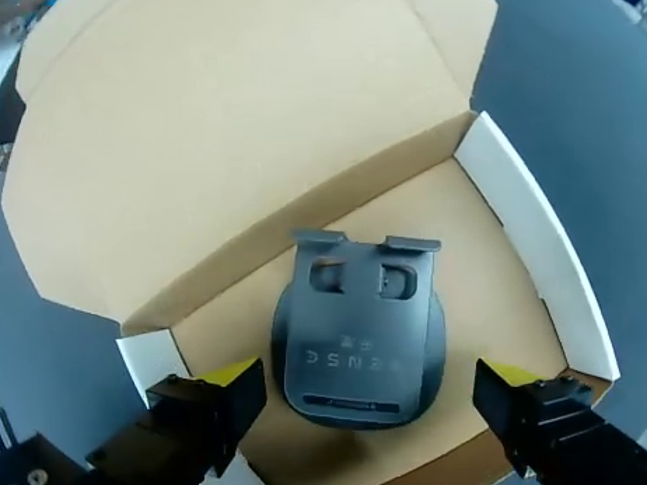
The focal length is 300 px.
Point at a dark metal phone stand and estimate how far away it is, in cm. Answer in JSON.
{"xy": [359, 344], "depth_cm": 12.0}
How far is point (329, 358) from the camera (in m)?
0.119
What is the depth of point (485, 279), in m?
0.145
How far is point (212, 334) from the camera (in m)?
0.144
